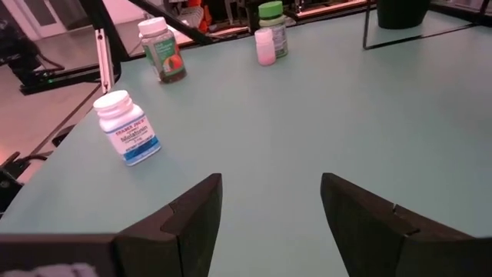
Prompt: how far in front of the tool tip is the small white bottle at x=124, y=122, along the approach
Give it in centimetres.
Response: 17.8

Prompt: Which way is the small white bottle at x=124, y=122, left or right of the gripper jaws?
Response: left

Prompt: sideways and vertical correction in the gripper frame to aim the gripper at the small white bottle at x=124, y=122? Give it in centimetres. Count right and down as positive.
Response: (-15.2, 2.6)

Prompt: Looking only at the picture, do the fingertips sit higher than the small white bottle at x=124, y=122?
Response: no

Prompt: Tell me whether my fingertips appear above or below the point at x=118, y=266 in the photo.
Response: above

